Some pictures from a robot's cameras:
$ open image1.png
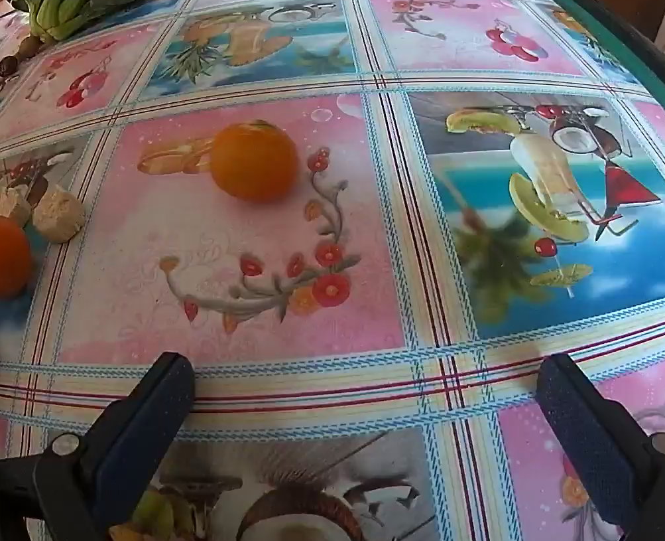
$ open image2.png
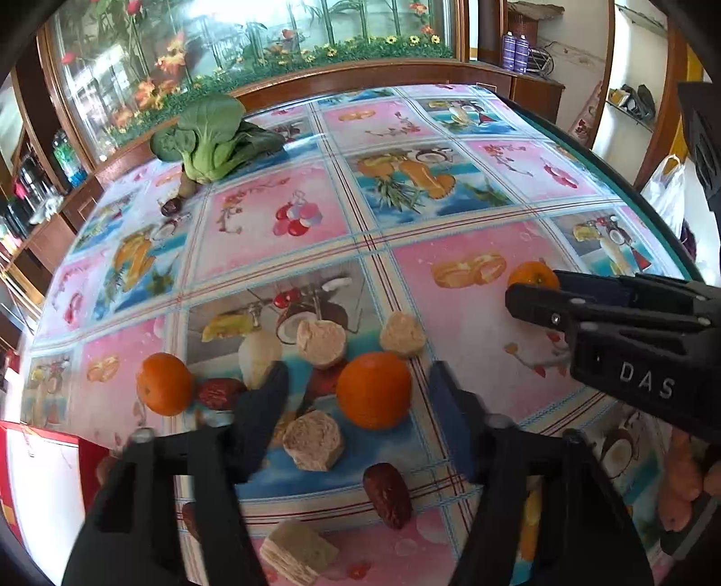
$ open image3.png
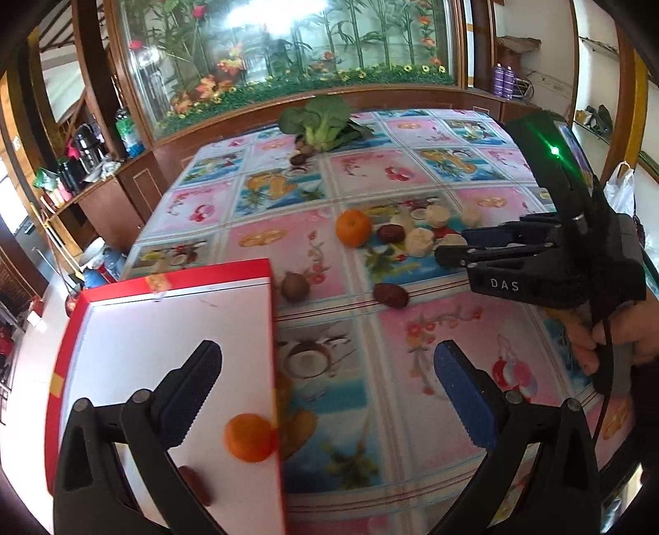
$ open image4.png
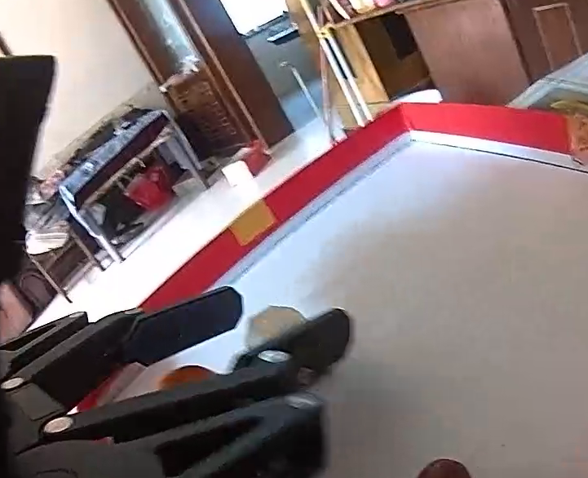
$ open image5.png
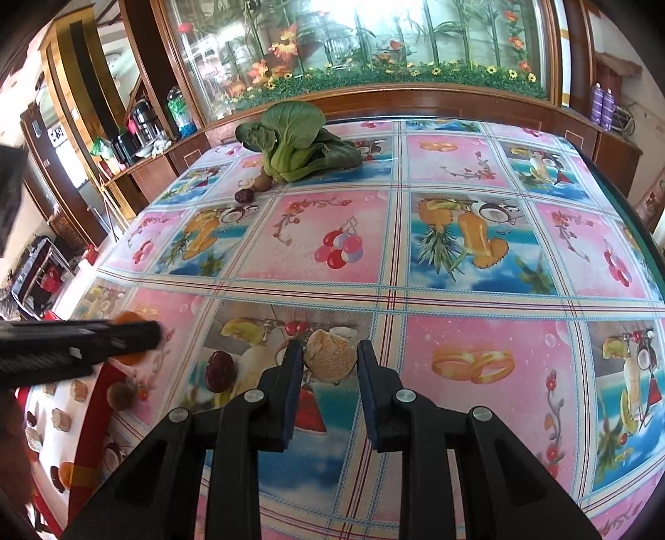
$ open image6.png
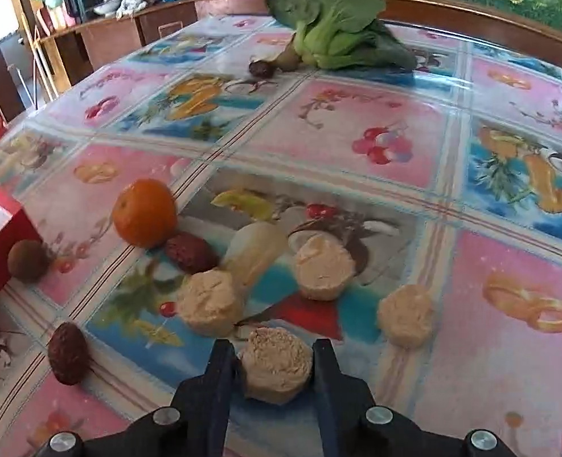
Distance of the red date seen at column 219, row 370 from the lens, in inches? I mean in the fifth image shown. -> 5.5
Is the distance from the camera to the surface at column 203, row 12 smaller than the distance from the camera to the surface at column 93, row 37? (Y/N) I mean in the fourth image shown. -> Y
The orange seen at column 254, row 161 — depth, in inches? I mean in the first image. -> 4.9
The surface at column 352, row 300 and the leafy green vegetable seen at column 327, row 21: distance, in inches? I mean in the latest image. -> 10.2
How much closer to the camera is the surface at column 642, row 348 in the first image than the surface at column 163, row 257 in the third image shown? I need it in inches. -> 6.3
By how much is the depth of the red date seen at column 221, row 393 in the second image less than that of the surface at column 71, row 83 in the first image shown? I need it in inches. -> 4.0
